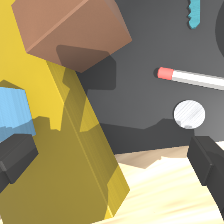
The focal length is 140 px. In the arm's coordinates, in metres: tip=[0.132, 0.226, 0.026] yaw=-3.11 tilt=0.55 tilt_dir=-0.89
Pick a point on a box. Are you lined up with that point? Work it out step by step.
Box: pixel (62, 138)
Spot straight below the gripper: (134, 132)
Error right in the picture: about -0.049 m
Error up in the picture: about -0.002 m
Picture right, in the arm's axes = (cos(yaw), sin(yaw)) = (cos(-3.11), sin(-3.11)) = (-1.000, -0.032)
Picture up, in the arm's axes = (-sin(yaw), cos(yaw)) = (0.032, -1.000)
Move = error right * picture right + error up * picture up = -0.049 * (-1.000, -0.032) + (-0.002) * (0.032, -1.000) = (0.049, 0.004) m
Goal = tip + move = (0.132, 0.226) + (0.049, 0.004) = (0.181, 0.230) m
Distance to move = sqrt(0.049^2 + 0.004^2) = 0.049 m
Lined up (within 0.02 m)? 0.049 >= 0.02, so no
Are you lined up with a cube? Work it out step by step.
Cube: pixel (3, 115)
Spot straight below the gripper: (134, 132)
Error right in the picture: about -0.085 m
Error up in the picture: about 0.017 m
Picture right, in the arm's axes = (cos(yaw), sin(yaw)) = (cos(-3.11), sin(-3.11)) = (-1.000, -0.032)
Picture up, in the arm's axes = (-sin(yaw), cos(yaw)) = (0.032, -1.000)
Move = error right * picture right + error up * picture up = -0.085 * (-1.000, -0.032) + 0.017 * (0.032, -1.000) = (0.086, -0.014) m
Goal = tip + move = (0.132, 0.226) + (0.086, -0.014) = (0.218, 0.212) m
Distance to move = sqrt(0.086^2 + (-0.014)^2) = 0.087 m
Lined up (within 0.02 m)? 0.087 >= 0.02, so no
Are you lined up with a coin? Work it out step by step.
Coin: pixel (189, 114)
Spot straight below the gripper: (134, 132)
Error right in the picture: about 0.046 m
Error up in the picture: about 0.018 m
Picture right, in the arm's axes = (cos(yaw), sin(yaw)) = (cos(-3.11), sin(-3.11)) = (-1.000, -0.032)
Picture up, in the arm's axes = (-sin(yaw), cos(yaw)) = (0.032, -1.000)
Move = error right * picture right + error up * picture up = 0.046 * (-1.000, -0.032) + 0.018 * (0.032, -1.000) = (-0.045, -0.019) m
Goal = tip + move = (0.132, 0.226) + (-0.045, -0.019) = (0.087, 0.207) m
Distance to move = sqrt((-0.045)^2 + (-0.019)^2) = 0.049 m
Lined up (within 0.02 m)? 0.049 >= 0.02, so no
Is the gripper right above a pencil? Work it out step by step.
Pencil: pixel (220, 83)
Spot straight below the gripper: (134, 132)
Error right in the picture: about 0.064 m
Error up in the picture: about 0.040 m
Picture right, in the arm's axes = (cos(yaw), sin(yaw)) = (cos(-3.11), sin(-3.11)) = (-1.000, -0.032)
Picture up, in the arm's axes = (-sin(yaw), cos(yaw)) = (0.032, -1.000)
Move = error right * picture right + error up * picture up = 0.064 * (-1.000, -0.032) + 0.040 * (0.032, -1.000) = (-0.063, -0.042) m
Goal = tip + move = (0.132, 0.226) + (-0.063, -0.042) = (0.069, 0.184) m
Distance to move = sqrt((-0.063)^2 + (-0.042)^2) = 0.076 m
Lined up (within 0.02 m)? 0.076 >= 0.02, so no
